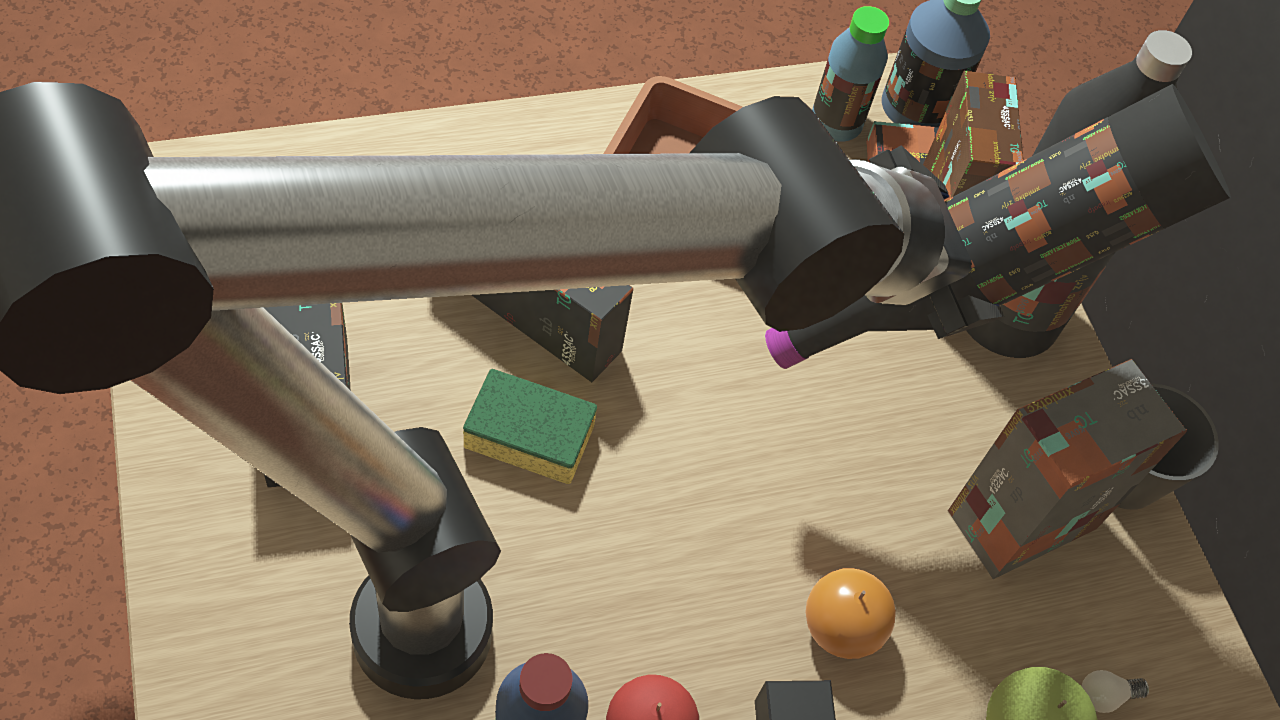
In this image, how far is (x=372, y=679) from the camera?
93.0 centimetres

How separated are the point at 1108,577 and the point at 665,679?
14.16 inches

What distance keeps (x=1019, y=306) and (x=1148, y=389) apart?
160 millimetres

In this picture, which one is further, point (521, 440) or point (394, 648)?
point (521, 440)

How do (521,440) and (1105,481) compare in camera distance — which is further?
(521,440)

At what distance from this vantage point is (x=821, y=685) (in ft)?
3.03

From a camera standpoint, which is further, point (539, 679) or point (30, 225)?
point (539, 679)

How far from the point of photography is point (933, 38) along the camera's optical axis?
1.17 meters

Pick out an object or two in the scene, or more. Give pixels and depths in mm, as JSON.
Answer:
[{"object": "bulb", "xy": [1112, 690], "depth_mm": 962}, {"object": "sponge", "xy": [529, 426], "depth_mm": 1017}]

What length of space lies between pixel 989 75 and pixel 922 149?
0.528ft

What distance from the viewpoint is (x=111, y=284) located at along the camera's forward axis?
44.7 cm

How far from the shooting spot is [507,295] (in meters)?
1.07

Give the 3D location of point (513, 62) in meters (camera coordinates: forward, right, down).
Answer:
(2.120, -0.193, -0.453)

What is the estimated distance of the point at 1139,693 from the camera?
38.31 inches

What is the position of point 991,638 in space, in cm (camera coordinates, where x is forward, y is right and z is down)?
(100.3, 25.4, 20.1)

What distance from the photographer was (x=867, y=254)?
0.61 m

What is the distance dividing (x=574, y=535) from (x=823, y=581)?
183 millimetres

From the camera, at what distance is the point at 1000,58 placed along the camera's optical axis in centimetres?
223.6
